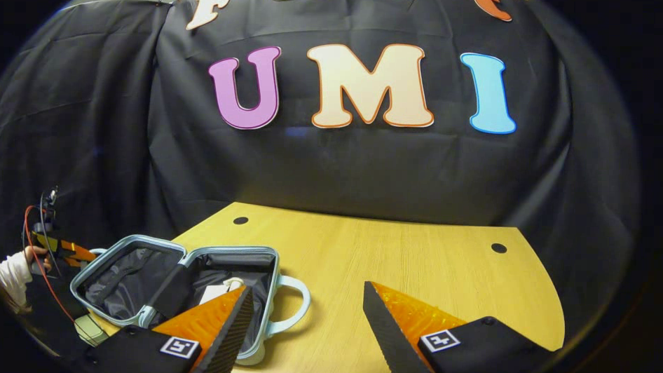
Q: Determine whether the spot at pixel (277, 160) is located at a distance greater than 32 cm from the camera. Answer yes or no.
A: Yes
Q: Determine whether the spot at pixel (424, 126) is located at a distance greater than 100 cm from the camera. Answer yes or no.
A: No
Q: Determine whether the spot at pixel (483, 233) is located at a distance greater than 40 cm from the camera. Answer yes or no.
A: Yes
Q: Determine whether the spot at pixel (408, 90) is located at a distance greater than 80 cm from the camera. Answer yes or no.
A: No
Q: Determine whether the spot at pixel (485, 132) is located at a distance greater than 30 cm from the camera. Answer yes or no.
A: Yes
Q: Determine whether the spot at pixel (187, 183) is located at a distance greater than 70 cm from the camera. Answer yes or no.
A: Yes
